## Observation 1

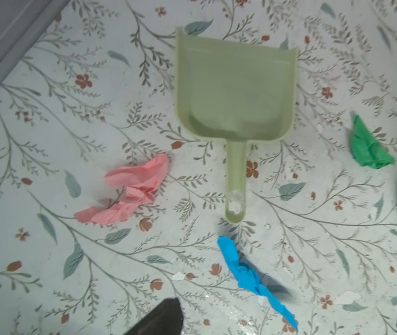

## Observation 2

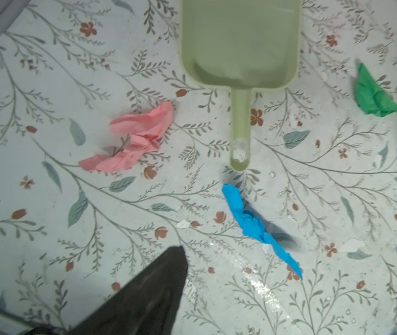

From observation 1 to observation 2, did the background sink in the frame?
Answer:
No.
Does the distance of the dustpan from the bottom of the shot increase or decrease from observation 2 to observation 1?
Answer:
Decrease.
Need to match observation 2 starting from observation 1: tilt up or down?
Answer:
Down.
